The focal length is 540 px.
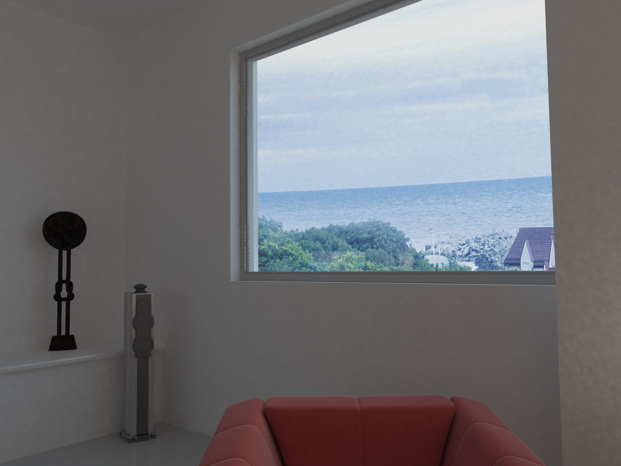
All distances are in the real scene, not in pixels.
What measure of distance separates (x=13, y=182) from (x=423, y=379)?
3.54m

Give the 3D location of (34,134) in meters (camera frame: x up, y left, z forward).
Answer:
(0.82, 2.31, 4.50)

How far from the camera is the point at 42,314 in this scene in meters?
4.48

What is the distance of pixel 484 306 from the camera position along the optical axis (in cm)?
279

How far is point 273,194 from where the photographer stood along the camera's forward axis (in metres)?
4.00

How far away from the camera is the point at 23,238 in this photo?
4.39 meters

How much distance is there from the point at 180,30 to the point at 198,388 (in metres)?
3.01

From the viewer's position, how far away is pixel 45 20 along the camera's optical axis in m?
4.61

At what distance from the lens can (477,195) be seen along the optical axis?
2974 millimetres

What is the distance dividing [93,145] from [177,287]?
61.4 inches

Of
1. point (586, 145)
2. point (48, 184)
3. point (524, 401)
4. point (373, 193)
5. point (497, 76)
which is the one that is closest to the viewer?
point (586, 145)

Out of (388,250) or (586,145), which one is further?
(388,250)

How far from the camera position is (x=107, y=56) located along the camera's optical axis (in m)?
5.04

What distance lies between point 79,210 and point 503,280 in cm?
364

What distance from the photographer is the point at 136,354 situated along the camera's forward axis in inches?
161

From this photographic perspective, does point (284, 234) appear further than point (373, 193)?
Yes

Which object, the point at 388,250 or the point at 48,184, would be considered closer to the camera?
the point at 388,250

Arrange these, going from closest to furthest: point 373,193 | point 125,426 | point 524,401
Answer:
1. point 524,401
2. point 373,193
3. point 125,426

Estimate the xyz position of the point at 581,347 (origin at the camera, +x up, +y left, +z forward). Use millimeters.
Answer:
(-489, -1162, 2302)

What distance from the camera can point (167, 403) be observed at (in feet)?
14.9

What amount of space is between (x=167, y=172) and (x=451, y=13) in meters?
2.69

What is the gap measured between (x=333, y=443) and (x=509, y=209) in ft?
5.08

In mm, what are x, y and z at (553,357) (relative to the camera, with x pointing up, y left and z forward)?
(-591, -1160, 2561)
